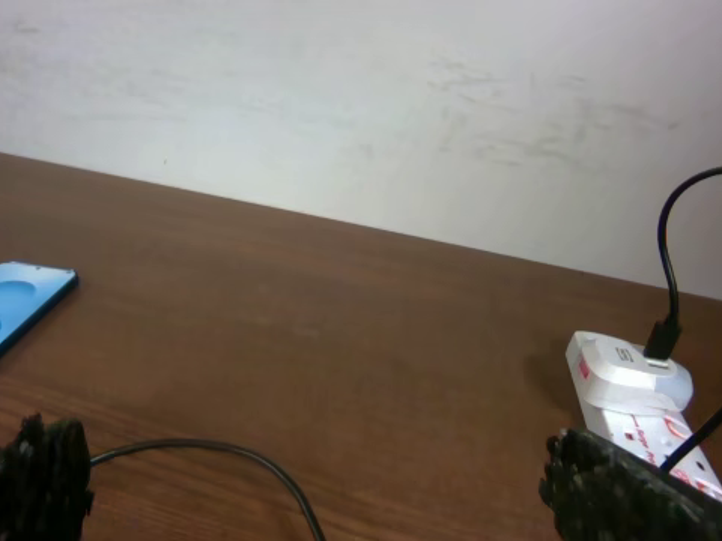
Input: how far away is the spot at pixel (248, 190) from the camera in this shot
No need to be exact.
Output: Maybe 64 cm.
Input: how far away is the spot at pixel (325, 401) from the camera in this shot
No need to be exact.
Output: Maybe 35 cm.
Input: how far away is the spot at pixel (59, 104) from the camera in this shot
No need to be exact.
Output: Maybe 62 cm.
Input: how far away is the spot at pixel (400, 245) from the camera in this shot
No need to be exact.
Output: Maybe 60 cm.
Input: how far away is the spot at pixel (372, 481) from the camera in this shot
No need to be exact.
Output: Maybe 30 cm.
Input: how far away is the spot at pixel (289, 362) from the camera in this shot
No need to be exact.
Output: Maybe 38 cm.
